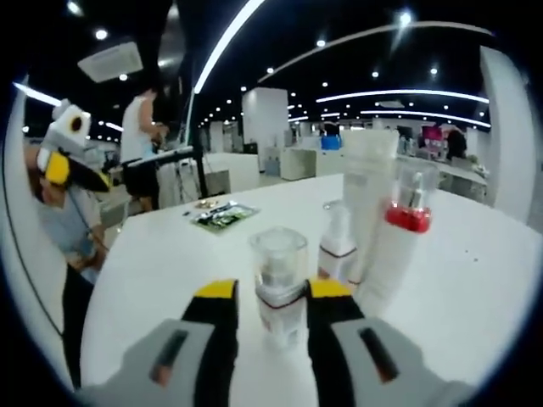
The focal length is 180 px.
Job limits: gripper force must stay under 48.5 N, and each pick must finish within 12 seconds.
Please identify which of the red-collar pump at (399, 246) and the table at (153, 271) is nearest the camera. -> the red-collar pump
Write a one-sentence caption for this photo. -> A gripper with yellow-tipped fingers reaches toward a clear-capped bottle among other bottles on a white table in a large indoor space.
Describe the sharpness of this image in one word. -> Blurry
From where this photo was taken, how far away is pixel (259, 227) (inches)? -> 15.0 inches
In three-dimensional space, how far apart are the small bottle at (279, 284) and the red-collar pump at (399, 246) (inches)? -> 3.6 inches
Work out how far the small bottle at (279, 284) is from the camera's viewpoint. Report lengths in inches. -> 3.8 inches
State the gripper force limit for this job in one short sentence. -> The gripper force must stay under 48.5 N.
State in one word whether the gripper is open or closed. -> Open
